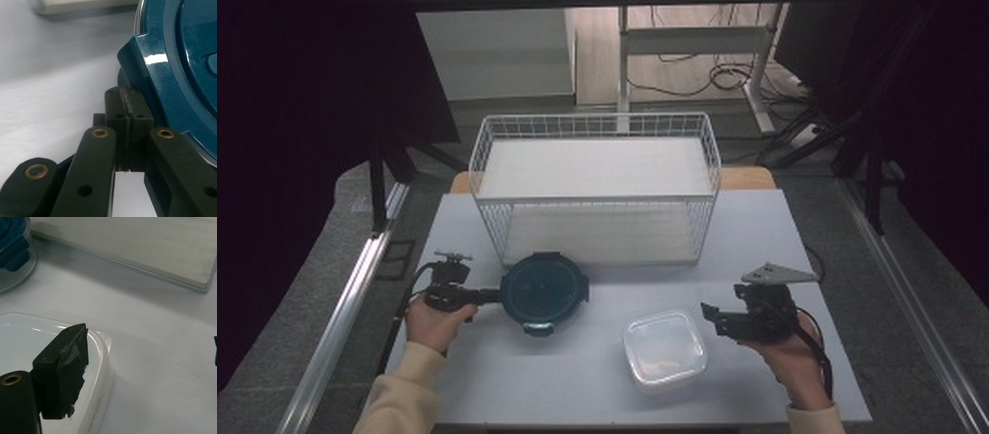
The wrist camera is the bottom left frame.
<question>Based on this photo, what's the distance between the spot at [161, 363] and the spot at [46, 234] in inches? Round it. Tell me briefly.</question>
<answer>Somewhere around 11 in.</answer>
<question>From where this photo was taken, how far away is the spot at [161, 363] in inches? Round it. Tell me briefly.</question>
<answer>It's 8 in away.</answer>
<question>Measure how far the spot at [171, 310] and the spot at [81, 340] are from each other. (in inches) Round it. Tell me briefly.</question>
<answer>approx 7 in</answer>
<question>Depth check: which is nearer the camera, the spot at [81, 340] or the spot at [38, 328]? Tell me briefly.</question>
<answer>It's the spot at [81, 340].</answer>
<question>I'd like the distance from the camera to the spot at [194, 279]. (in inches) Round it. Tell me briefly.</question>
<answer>Its depth is about 9 in.</answer>
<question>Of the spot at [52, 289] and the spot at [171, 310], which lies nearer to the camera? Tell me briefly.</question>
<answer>The spot at [171, 310] is nearer.</answer>
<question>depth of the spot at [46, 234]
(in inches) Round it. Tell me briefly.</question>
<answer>14 in or so.</answer>
